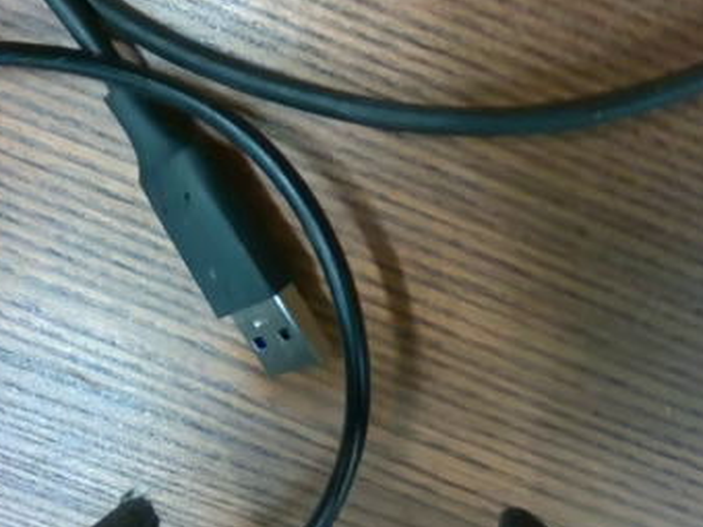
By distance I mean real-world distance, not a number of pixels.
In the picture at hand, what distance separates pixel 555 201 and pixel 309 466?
0.063 m

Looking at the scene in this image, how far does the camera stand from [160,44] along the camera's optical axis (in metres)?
0.099

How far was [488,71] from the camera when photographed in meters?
0.098

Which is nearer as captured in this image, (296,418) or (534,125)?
(534,125)

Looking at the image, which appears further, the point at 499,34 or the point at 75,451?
the point at 75,451

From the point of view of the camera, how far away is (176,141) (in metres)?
0.097

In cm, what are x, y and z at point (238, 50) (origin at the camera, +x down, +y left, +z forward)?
(-3.1, 1.7, 10.1)

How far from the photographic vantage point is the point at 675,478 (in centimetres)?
11.4

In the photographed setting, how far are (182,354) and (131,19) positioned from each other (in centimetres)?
5.4

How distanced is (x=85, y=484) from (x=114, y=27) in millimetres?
83

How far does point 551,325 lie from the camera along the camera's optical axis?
0.108 m

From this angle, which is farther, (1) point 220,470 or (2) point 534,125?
(1) point 220,470

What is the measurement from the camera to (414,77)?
100 mm

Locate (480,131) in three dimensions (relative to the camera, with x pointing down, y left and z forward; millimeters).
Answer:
(-19, -18, 97)

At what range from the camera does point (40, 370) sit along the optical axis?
0.391 ft

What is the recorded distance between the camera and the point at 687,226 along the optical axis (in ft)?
0.335

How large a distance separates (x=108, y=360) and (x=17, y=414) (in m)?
0.023

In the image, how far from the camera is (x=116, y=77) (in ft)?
0.320

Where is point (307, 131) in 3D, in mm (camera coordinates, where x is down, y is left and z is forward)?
(-20, 7, 103)

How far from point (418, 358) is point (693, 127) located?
0.176ft

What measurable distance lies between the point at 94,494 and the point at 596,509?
9.4 cm
